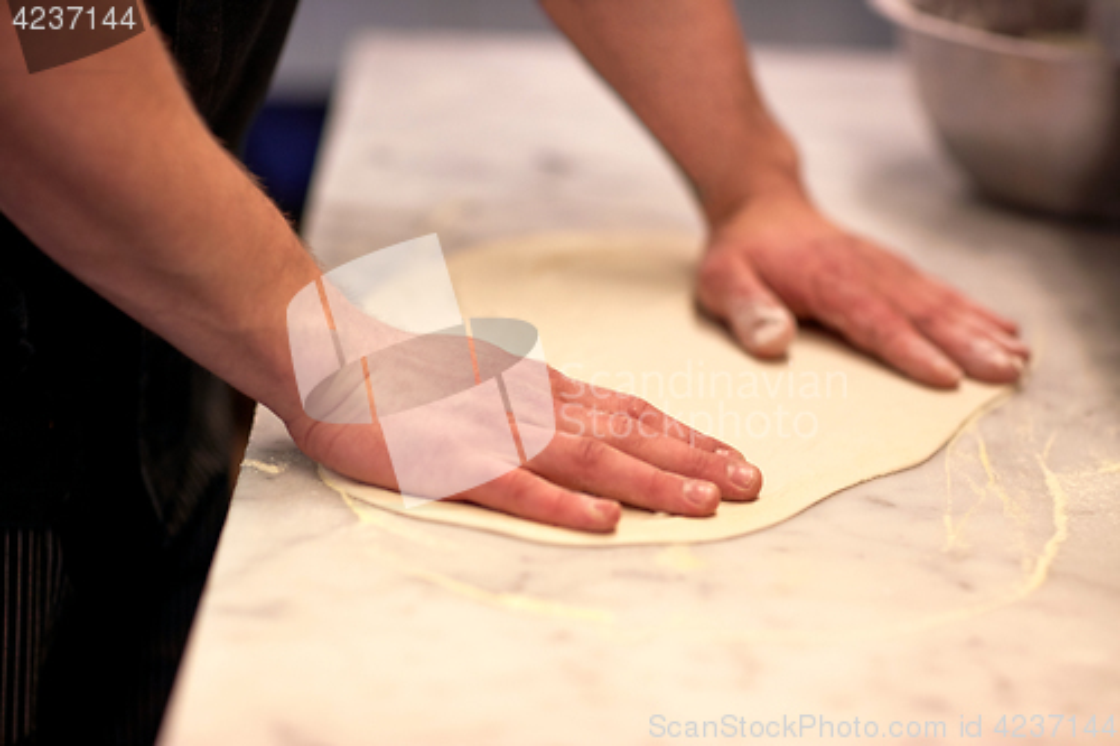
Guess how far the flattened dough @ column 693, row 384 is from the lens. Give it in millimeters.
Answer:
It's about 607 millimeters away.
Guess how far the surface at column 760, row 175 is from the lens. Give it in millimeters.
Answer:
It's about 700 millimeters away.
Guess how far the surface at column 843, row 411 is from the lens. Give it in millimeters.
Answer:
It's about 598 millimeters away.
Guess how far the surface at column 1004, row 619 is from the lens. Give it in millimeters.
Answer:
It's about 487 millimeters away.
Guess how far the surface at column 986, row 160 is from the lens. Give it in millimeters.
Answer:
It's about 781 millimeters away.
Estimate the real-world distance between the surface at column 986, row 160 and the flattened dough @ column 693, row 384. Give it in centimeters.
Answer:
It's about 27.6 centimeters.
